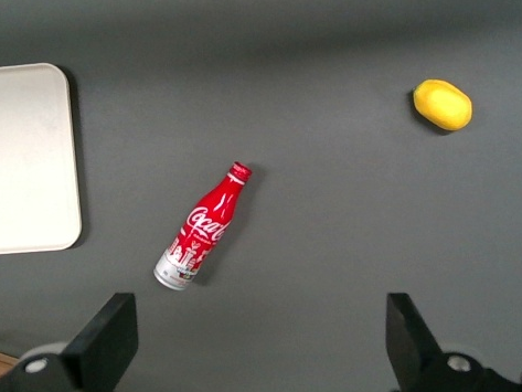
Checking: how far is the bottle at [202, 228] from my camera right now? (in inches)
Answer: 21.9 in
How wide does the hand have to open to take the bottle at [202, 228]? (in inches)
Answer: 2.0 in
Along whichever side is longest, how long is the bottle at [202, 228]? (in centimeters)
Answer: 19.1 cm
